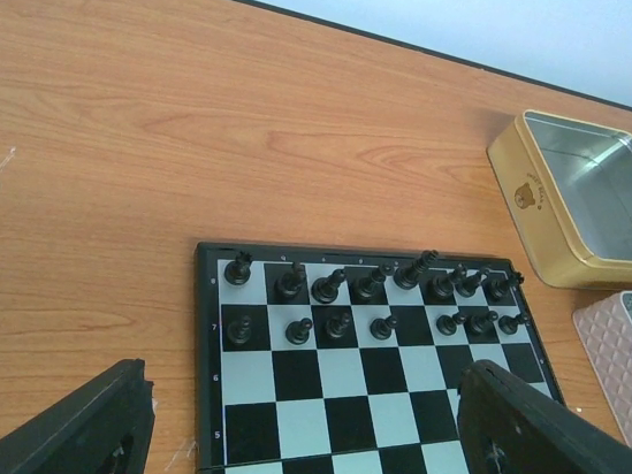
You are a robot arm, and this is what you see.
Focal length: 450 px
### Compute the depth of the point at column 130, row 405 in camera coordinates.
Somewhere near 8.8 cm.

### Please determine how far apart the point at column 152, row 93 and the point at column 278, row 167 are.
Just about 12.6 cm.

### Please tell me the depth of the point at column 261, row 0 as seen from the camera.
Maybe 53.4 cm.

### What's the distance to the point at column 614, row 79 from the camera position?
About 70.0 cm from the camera.

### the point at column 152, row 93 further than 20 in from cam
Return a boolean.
False

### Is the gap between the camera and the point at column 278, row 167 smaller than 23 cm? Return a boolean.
False

